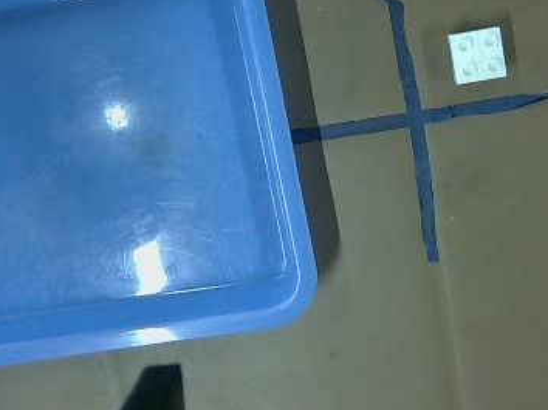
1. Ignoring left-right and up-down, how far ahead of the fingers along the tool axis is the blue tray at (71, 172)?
34.5 cm
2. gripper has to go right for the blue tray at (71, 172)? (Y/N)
N
